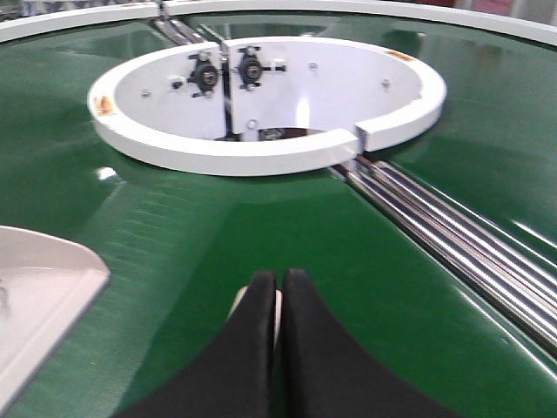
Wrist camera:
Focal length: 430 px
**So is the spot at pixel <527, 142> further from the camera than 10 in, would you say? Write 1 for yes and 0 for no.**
1

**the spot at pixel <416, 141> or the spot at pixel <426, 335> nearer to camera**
the spot at pixel <426, 335>

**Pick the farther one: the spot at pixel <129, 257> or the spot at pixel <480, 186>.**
the spot at pixel <480, 186>

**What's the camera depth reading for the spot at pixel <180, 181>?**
22.7 in

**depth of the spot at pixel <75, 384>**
13.3 in

